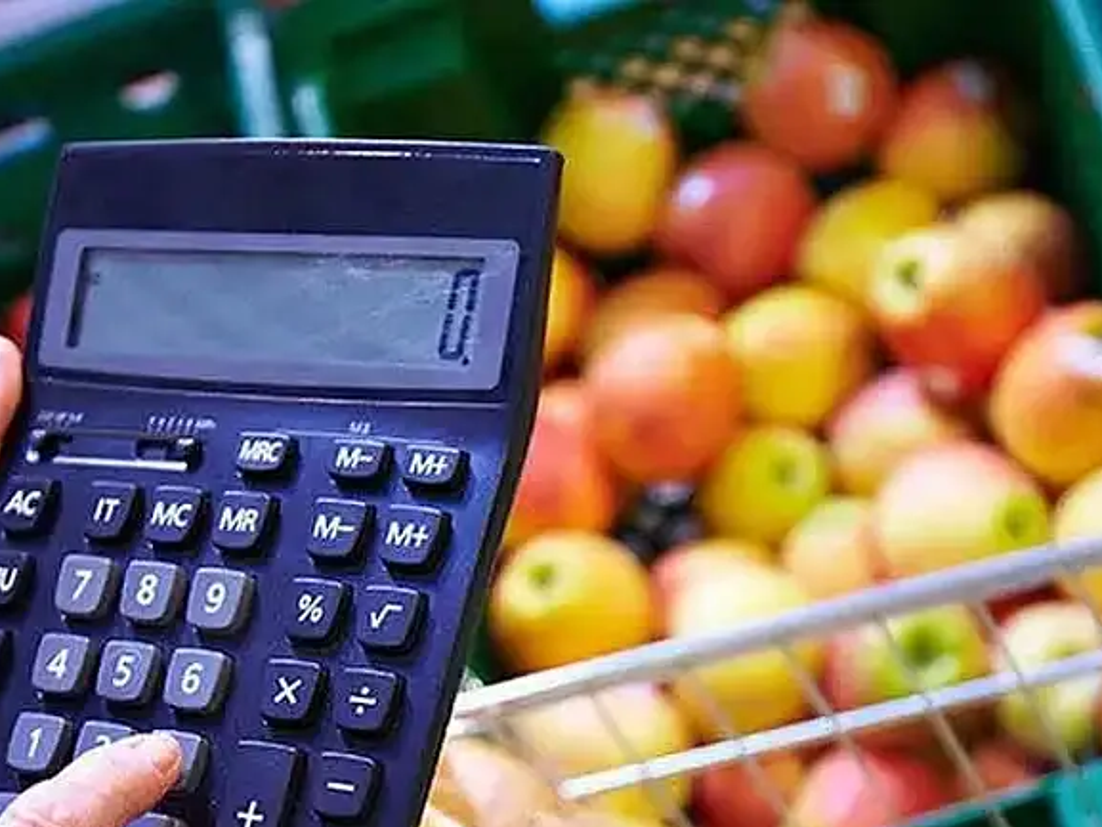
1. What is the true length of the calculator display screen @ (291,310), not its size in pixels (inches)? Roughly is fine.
~4 inches
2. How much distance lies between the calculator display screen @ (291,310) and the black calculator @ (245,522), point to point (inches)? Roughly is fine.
~2 inches
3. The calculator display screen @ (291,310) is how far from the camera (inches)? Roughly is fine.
~30 inches
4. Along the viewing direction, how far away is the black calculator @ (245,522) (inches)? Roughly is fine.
~30 inches
